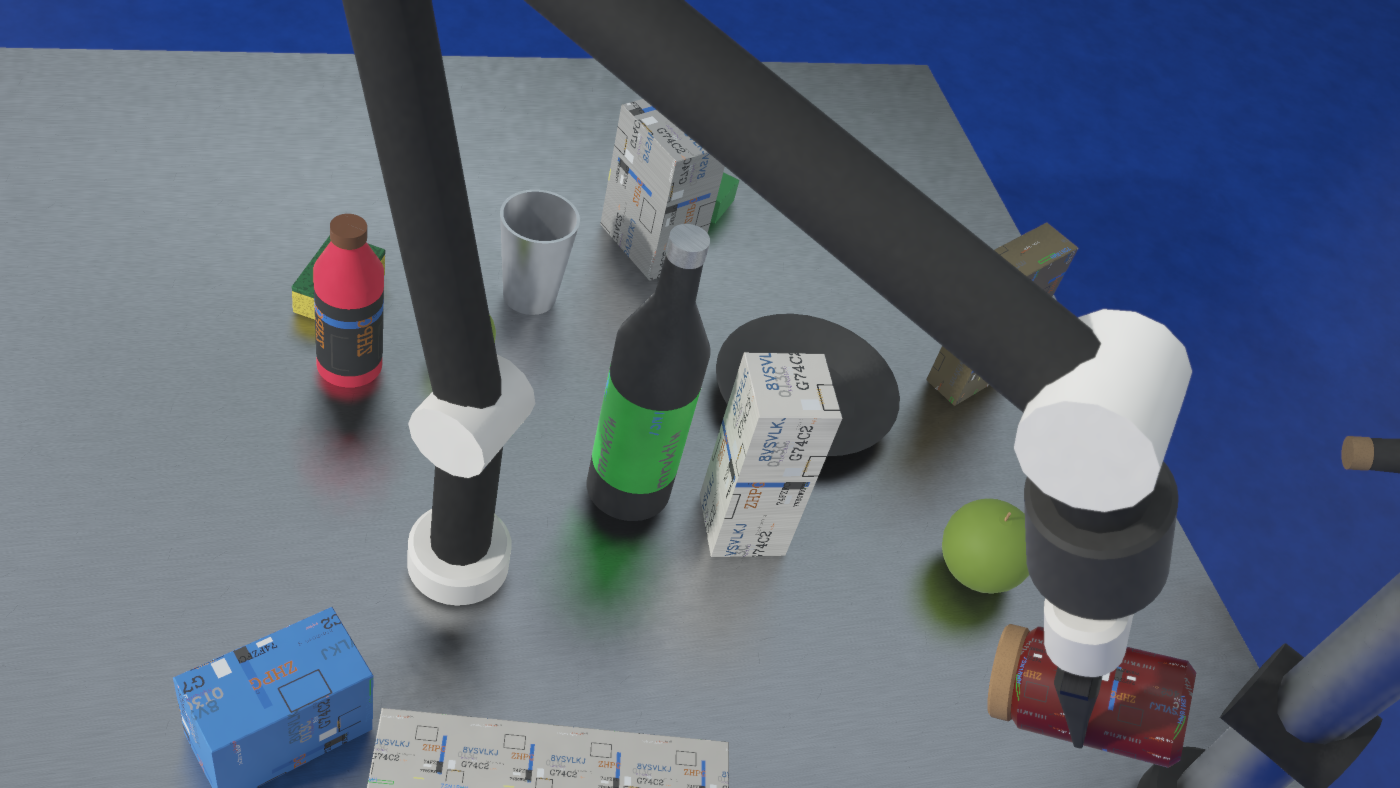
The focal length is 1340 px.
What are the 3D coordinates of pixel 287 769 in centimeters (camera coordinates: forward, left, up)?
(96.4, 29.7, -27.0)

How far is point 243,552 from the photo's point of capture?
1.080 m

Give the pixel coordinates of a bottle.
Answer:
[652,388]

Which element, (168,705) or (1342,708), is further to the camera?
(168,705)

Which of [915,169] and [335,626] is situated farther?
[915,169]

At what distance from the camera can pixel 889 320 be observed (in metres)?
1.405

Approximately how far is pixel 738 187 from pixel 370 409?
51.6 centimetres

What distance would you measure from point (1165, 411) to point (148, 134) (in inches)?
44.90

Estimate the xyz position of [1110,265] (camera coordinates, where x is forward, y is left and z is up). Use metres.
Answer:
(2.512, -0.769, 0.241)

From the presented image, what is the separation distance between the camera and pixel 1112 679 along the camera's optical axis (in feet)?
2.693

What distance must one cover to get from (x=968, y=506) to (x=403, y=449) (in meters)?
0.498

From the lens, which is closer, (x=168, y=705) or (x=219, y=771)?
(x=219, y=771)

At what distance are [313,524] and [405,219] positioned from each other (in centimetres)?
38.0

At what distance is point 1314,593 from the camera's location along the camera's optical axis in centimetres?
207.2

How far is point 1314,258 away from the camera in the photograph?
264.9cm

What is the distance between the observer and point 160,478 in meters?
1.110

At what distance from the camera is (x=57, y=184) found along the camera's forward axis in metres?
1.308

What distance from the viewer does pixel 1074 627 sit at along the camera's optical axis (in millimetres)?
699
